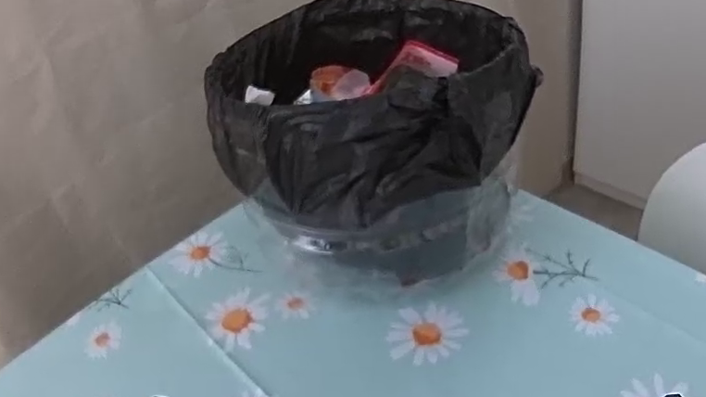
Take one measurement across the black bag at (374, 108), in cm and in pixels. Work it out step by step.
Real size ~ 23.2 cm
Opposite edges: (211, 133), (538, 84)
Apparent size = sqrt((538 - 211)**2 + (133 - 84)**2) = 331 px
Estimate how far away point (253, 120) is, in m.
0.34
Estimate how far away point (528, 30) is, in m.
1.24
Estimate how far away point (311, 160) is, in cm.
33.4
